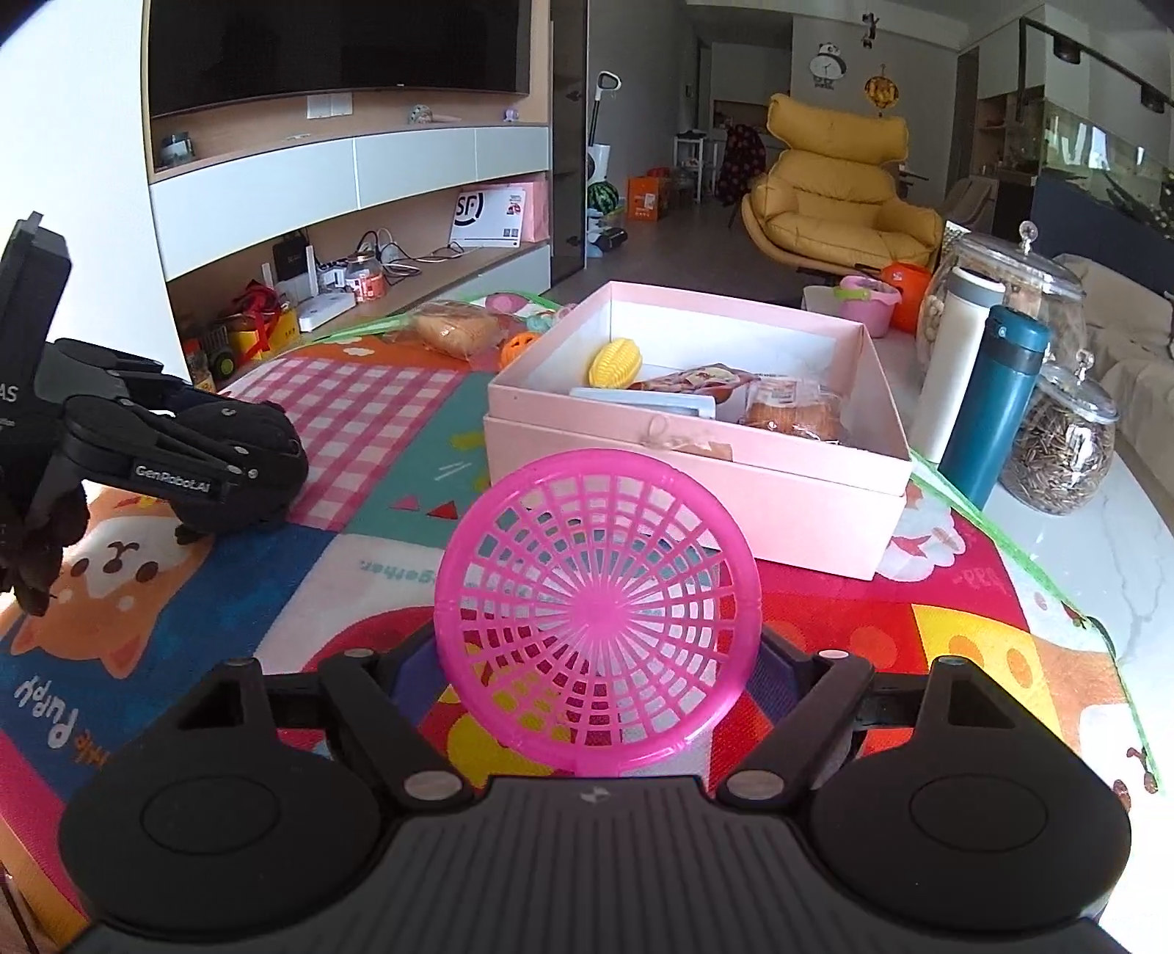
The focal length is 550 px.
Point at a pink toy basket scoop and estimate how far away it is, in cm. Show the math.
Location: (601, 591)
Edges: (467, 706), (728, 514)
Apparent span = √((728 − 467)² + (706 − 514)²) = 324 px
Real span ≈ 7.1 cm
Depth = focal length × real span / apparent span = 550 × 7.1 / 324 = 12.1 cm
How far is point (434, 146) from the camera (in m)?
1.31
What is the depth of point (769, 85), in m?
4.32
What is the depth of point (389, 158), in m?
1.18
